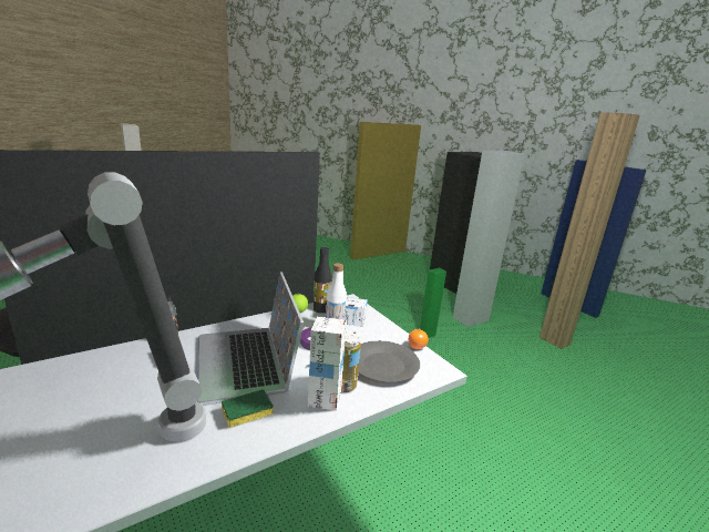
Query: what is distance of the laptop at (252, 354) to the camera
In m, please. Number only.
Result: 1.17
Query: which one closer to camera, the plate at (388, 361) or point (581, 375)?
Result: plate at (388, 361)
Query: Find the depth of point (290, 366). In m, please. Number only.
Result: 1.02
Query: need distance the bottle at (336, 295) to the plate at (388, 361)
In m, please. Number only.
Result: 0.25
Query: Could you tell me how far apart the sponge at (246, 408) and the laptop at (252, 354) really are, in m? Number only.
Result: 0.24
